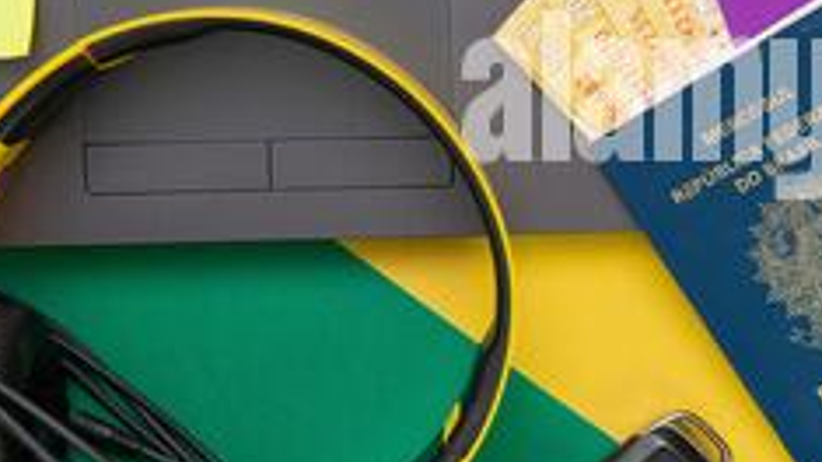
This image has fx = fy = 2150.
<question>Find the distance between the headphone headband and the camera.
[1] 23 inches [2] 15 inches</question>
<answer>[1]</answer>
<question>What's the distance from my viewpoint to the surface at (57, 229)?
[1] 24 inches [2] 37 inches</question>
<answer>[1]</answer>
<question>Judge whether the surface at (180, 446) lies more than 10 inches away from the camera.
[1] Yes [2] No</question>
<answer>[1]</answer>
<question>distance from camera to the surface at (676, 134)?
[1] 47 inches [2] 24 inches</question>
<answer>[2]</answer>
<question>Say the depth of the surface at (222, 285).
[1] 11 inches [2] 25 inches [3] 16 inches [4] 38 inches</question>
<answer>[2]</answer>
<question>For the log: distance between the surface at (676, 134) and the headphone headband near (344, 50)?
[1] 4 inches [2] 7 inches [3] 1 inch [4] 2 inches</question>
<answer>[1]</answer>
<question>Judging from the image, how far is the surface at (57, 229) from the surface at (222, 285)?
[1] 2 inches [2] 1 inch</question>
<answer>[1]</answer>
